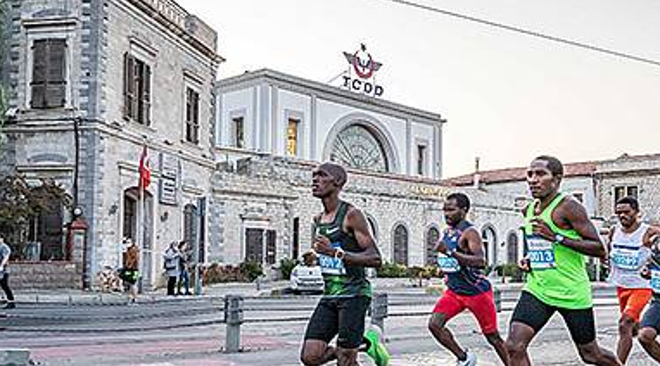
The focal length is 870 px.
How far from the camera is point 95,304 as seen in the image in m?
23.1

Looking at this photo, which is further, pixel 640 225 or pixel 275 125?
pixel 275 125

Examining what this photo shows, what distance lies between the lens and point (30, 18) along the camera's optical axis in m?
29.0

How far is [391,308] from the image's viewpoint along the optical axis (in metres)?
22.3

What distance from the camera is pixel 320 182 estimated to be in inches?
260

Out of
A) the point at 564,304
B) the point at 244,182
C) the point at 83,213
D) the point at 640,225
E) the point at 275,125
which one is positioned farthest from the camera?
the point at 275,125

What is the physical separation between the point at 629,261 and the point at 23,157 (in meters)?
23.9

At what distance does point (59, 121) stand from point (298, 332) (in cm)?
1589

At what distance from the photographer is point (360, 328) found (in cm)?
631

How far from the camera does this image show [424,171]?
199ft

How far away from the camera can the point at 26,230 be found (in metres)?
27.7

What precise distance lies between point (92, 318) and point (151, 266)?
19.4m

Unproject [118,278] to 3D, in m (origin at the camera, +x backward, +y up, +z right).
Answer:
(-28.37, -3.12, -6.86)

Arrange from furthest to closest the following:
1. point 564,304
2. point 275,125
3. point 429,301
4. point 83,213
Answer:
point 275,125
point 83,213
point 429,301
point 564,304

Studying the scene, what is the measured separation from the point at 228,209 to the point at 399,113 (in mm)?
24109

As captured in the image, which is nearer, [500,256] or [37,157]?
[37,157]

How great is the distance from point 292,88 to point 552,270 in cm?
4604

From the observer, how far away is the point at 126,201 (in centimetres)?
3023

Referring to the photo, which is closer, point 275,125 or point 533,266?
point 533,266

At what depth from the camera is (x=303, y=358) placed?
6380 mm

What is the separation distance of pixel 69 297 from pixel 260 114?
27.1 m

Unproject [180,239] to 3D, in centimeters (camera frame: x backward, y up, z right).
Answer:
(-3356, -216, -574)

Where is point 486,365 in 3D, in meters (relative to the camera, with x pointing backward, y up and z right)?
(-10.26, -2.18, 1.87)
